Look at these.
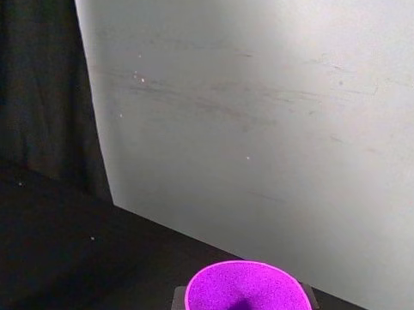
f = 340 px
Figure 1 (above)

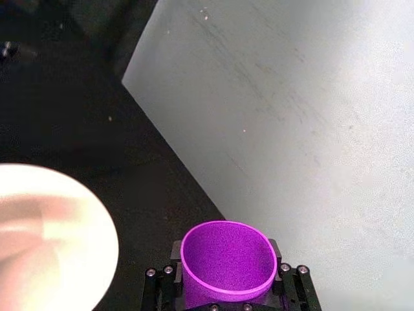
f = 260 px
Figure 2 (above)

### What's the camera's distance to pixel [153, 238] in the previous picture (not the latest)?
56.9 centimeters

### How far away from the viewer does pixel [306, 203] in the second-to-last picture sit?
76.5 centimeters

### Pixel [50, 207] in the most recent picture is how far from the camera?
23.5 centimeters

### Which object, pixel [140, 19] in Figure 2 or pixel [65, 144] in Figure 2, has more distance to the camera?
pixel [140, 19] in Figure 2

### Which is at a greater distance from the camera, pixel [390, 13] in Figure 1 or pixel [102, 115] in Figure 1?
pixel [102, 115] in Figure 1

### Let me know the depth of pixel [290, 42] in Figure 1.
67.6 centimeters

